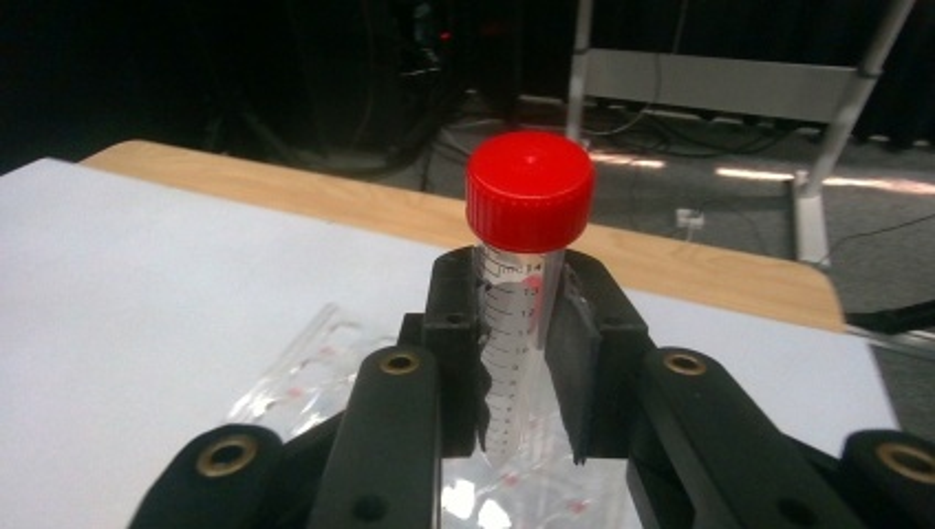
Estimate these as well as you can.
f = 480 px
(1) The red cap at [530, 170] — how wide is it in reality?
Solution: roughly 1.7 cm
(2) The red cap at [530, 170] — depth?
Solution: roughly 6.4 cm
